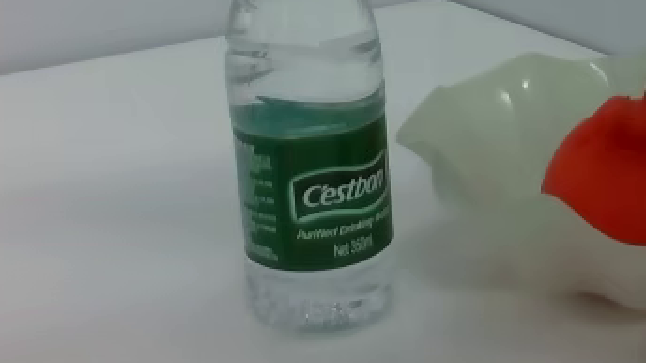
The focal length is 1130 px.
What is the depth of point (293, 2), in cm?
41.1
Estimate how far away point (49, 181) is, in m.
0.61
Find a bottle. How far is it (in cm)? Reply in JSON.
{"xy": [307, 142], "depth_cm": 41.4}
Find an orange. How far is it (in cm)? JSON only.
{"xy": [639, 168], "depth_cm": 44.6}
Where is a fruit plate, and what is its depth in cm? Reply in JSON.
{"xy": [481, 142], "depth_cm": 53.9}
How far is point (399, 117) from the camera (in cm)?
67.8
